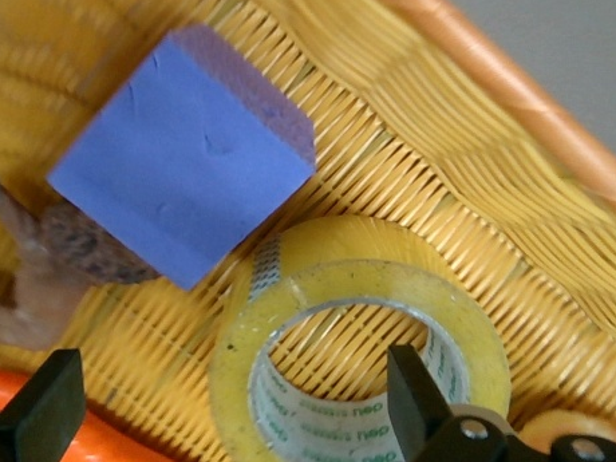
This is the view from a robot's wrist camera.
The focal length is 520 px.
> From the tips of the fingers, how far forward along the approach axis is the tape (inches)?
Roughly 1.7 in.
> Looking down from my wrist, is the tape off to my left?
No.
